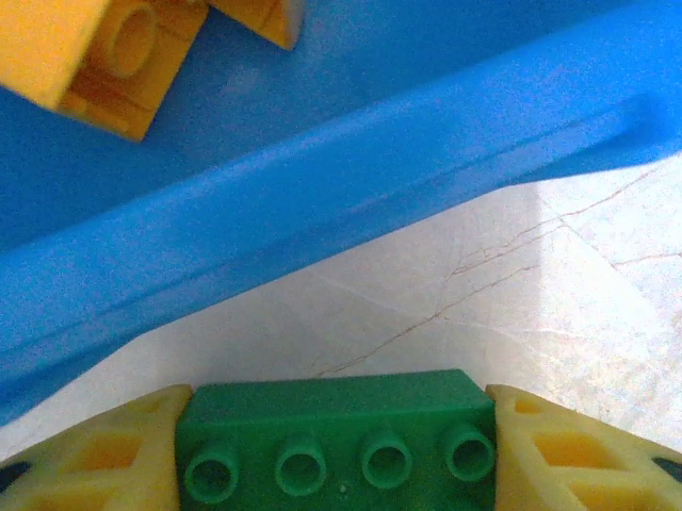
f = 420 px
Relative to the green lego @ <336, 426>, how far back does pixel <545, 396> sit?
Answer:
2.7 cm
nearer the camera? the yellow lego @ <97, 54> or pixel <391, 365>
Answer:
The yellow lego @ <97, 54>
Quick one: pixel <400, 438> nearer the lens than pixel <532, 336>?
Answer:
Yes
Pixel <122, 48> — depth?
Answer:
6.3 cm
